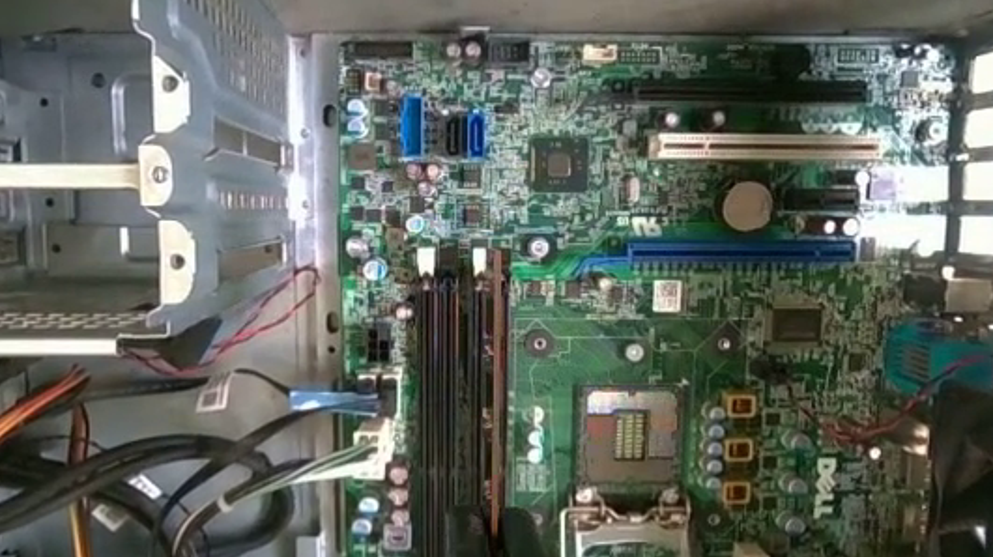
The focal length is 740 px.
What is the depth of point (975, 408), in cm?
23.7
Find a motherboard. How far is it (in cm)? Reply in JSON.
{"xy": [631, 257], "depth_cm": 29.2}
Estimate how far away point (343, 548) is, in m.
0.313
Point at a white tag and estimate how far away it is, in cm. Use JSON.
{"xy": [668, 290], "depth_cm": 29.8}
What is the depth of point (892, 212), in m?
0.294
